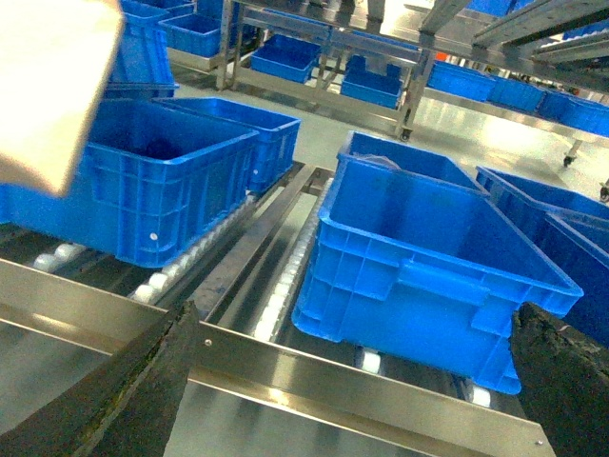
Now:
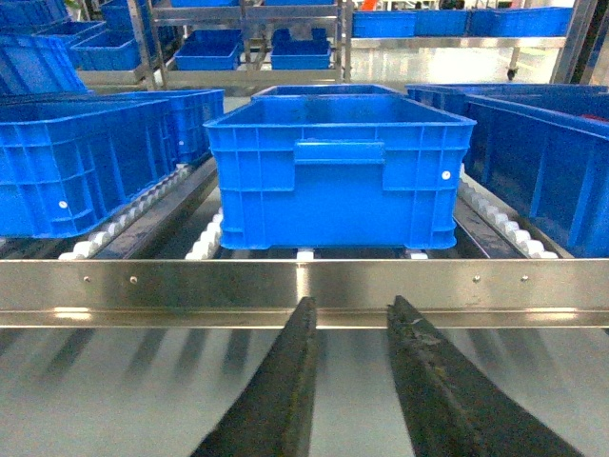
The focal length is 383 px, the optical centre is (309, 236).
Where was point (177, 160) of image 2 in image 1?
[247, 188]
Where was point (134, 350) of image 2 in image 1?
hidden
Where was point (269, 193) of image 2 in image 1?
[359, 295]
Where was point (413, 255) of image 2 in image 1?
[476, 391]
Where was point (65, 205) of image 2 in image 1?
[155, 237]
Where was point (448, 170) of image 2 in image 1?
hidden
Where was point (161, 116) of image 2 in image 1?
[249, 149]
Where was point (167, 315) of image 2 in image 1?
[227, 382]
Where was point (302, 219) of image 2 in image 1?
[381, 326]
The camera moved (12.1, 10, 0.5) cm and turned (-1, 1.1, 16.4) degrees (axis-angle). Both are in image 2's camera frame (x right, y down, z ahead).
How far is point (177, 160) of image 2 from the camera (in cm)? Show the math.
Match in image 1: (247, 188)
Lens distortion: small
Without the rotation = (247, 188) rotated by (1, -1.1, -16.4) degrees = (227, 202)
Disparity in x = 227 - 177 = 50 px
Pixels from centre = 227 - 309 = -82 px
Depth = (focal length * move right - pixels from centre * move ahead) / disparity = (383 * 12.1 - (-82) * 0.5) / 50 = (4634.3 - (-41)) / 50 = 4675.3 / 50 = 93.5 cm
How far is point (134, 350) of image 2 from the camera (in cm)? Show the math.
Match in image 1: hidden, so can't triangulate
Depth ≈ 79.9 cm
